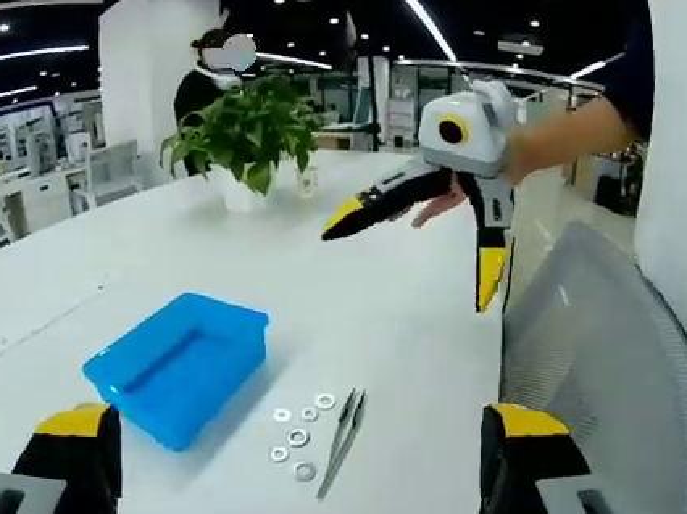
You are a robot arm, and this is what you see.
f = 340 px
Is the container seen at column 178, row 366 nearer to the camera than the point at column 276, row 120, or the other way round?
Going with the container seen at column 178, row 366.
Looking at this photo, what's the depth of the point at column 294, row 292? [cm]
48.3 centimetres from the camera.
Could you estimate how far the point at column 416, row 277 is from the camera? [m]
0.527 metres, roughly.
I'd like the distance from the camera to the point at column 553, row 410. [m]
0.256 metres, roughly.
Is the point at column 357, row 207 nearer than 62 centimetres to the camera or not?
Yes.
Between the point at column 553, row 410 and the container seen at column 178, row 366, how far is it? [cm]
Looks like 38.7 centimetres.
